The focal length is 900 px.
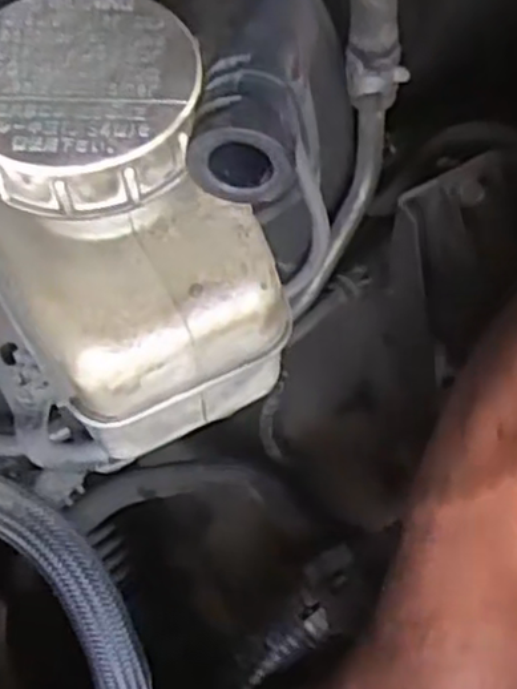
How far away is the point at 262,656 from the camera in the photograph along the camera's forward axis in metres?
0.365

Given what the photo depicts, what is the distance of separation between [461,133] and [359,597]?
7.33 inches

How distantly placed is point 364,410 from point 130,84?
0.924ft

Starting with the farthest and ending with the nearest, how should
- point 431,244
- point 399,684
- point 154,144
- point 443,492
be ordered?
point 431,244
point 399,684
point 443,492
point 154,144

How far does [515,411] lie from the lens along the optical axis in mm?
222

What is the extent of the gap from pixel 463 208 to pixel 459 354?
0.060m

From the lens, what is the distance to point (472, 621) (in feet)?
0.852

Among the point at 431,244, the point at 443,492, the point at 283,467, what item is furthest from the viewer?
the point at 283,467

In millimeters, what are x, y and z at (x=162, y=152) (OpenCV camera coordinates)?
(-20, -39, 190)

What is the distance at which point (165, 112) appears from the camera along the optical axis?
192mm

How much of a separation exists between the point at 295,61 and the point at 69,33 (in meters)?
0.081

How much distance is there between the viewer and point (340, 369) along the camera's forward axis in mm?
461

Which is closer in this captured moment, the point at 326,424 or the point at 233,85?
the point at 233,85

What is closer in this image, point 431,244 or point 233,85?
point 233,85

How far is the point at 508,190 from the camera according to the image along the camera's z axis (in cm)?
34.5

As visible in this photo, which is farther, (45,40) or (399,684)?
(399,684)

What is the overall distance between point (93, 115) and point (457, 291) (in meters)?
0.195

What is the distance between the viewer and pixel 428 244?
1.152ft

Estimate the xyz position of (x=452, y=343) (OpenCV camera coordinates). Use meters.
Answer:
(0.078, 0.000, 0.363)

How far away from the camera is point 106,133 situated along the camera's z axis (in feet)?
0.619

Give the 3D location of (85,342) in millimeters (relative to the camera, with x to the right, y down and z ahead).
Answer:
(-38, 0, 202)

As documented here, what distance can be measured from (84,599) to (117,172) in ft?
0.405

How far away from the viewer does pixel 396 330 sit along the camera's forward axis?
0.387 m
